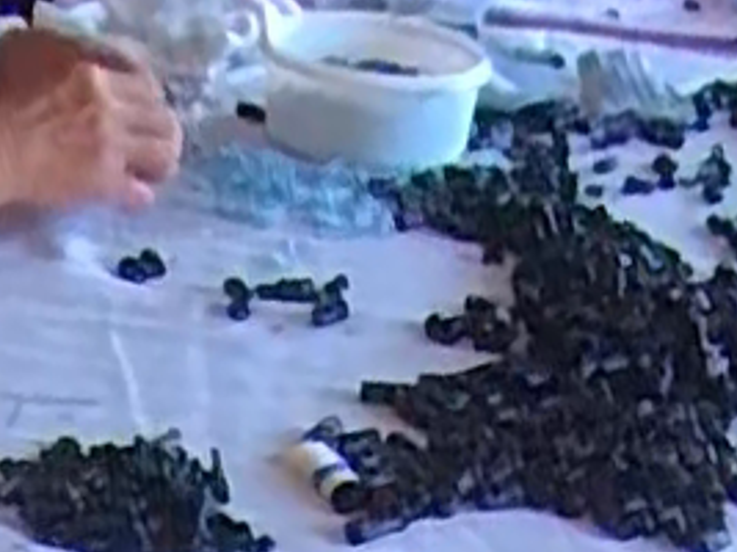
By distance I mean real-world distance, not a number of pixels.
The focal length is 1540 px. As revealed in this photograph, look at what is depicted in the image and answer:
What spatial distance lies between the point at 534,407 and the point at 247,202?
0.31m

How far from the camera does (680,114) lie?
4.238 ft

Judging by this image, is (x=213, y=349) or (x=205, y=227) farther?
(x=205, y=227)

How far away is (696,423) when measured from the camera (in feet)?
2.52

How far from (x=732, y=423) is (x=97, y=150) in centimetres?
38.8

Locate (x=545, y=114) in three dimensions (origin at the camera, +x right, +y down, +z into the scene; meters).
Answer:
(0.137, -0.126, 1.201)

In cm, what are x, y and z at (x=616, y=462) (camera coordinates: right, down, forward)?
(11.9, 8.9, 73.1)

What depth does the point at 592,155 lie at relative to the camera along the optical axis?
116.8 centimetres

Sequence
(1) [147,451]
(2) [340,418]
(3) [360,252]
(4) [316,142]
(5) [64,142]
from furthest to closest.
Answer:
(4) [316,142] > (3) [360,252] > (5) [64,142] > (2) [340,418] > (1) [147,451]

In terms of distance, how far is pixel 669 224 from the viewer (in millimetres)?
1057

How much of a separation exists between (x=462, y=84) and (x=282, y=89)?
129 millimetres

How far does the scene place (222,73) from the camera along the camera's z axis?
1290 mm

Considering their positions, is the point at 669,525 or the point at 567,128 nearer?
the point at 669,525

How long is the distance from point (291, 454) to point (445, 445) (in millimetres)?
74

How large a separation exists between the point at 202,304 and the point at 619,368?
237 mm

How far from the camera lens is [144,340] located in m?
0.82

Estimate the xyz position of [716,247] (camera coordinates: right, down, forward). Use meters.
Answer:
(0.234, -0.019, 1.035)

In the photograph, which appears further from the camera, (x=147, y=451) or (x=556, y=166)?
(x=556, y=166)

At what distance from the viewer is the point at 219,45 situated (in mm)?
1285

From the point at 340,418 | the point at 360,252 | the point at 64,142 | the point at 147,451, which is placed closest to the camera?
the point at 147,451

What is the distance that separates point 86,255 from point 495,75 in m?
0.39

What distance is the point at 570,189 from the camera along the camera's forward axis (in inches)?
42.84

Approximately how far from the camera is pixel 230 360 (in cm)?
80.9
